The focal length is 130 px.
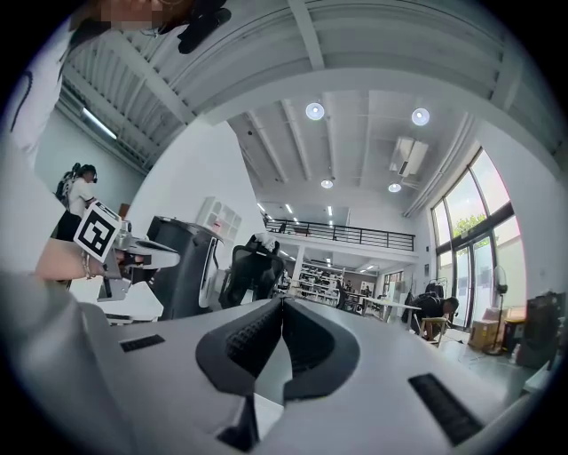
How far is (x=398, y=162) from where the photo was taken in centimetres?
345.9

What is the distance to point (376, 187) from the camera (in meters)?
5.88

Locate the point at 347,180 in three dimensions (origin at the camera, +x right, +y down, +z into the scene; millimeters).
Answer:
(3229, -2555, 6228)

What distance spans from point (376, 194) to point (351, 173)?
5.927 ft

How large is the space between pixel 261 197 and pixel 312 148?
3970 millimetres

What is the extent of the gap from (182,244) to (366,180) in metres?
7.31

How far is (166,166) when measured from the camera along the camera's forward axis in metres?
1.03

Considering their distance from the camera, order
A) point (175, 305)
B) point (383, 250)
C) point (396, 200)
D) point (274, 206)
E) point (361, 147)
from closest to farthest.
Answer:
point (175, 305)
point (361, 147)
point (383, 250)
point (396, 200)
point (274, 206)

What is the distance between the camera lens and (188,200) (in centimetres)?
205.8

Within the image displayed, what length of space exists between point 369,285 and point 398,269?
2034mm

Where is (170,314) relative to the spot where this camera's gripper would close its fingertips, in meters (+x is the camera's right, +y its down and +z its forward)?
(-0.962, 0.659, 0.715)

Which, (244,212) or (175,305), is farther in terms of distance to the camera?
(244,212)

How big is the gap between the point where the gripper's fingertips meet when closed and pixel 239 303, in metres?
1.25

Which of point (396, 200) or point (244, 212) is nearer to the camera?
point (244, 212)

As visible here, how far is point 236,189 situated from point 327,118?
3932mm

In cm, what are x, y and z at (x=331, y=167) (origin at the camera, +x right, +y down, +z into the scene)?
(222.7, -298.7, 576.8)

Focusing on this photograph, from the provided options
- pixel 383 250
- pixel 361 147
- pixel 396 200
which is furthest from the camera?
pixel 396 200

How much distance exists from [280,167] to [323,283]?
602.8cm

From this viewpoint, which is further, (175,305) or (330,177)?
(330,177)

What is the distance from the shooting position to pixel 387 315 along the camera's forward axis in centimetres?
131.3

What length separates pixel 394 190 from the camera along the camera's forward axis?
4535 mm

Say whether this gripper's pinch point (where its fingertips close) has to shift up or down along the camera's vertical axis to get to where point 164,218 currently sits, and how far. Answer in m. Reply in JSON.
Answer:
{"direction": "up", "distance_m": 0.171}

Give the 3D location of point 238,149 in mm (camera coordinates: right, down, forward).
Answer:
(-1166, -2057, 2989)

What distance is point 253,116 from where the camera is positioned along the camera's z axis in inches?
164.56

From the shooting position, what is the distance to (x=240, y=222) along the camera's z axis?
321.7cm

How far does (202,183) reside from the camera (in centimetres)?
226.3

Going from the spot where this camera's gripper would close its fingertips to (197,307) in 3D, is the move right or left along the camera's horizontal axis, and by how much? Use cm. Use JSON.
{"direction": "left", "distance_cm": 87.3}
